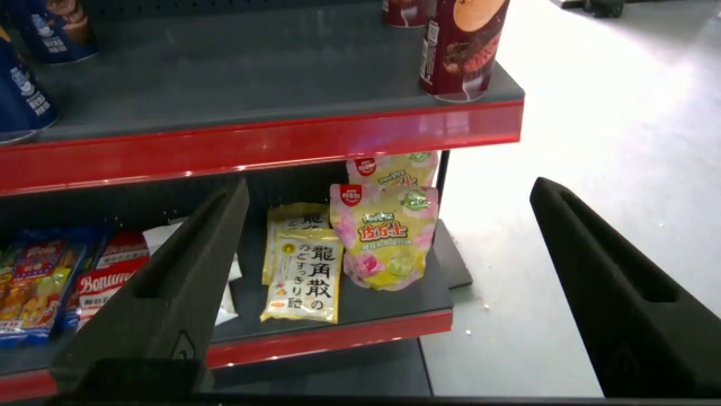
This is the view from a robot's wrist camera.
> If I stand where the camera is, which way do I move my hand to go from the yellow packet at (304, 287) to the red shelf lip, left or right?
left
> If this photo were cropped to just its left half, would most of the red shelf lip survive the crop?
yes
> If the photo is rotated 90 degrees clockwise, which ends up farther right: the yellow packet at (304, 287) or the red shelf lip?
the red shelf lip
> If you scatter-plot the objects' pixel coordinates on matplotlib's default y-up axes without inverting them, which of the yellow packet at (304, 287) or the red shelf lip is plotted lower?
the red shelf lip
